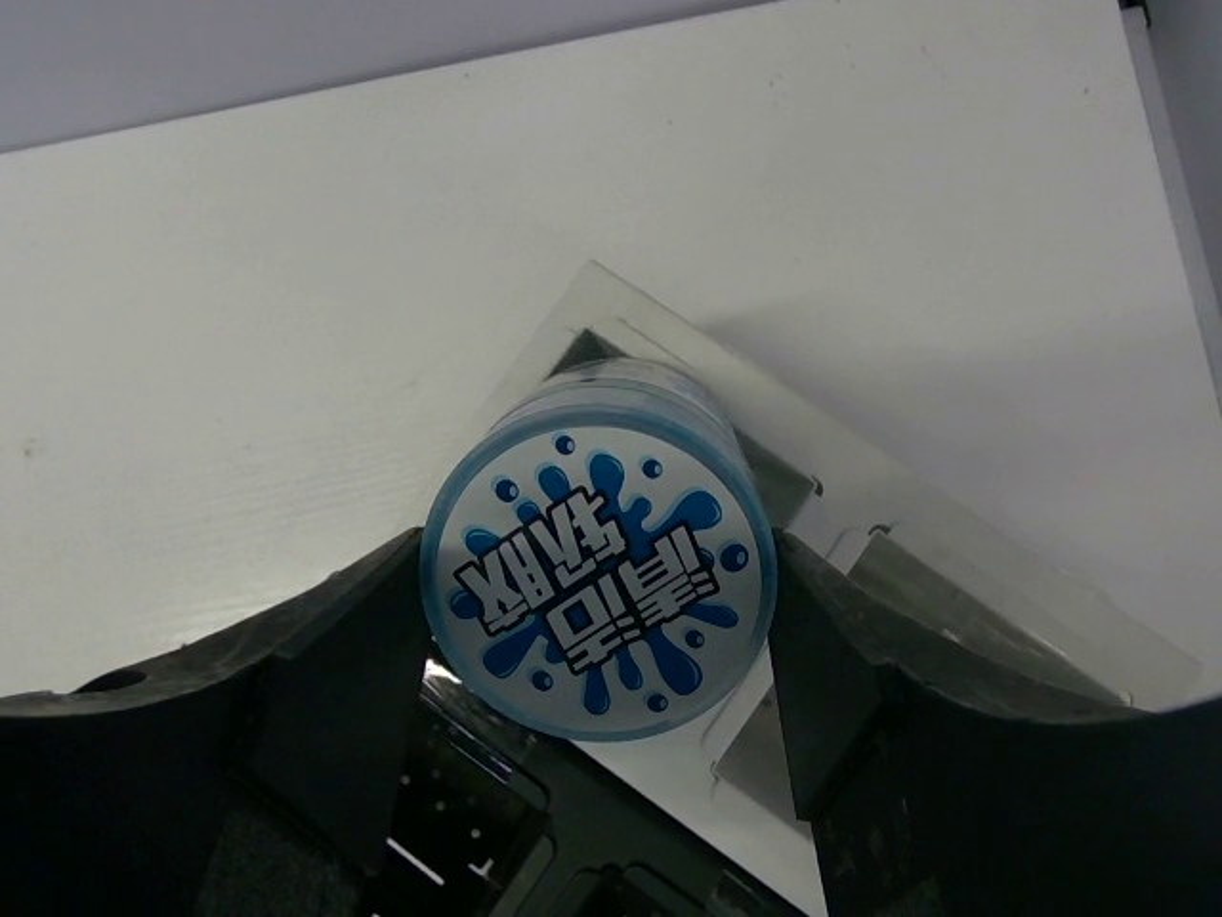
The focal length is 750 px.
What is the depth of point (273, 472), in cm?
33.3
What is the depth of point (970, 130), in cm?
33.0
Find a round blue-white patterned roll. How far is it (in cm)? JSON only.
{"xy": [596, 570], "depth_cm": 13.0}
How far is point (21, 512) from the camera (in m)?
0.337
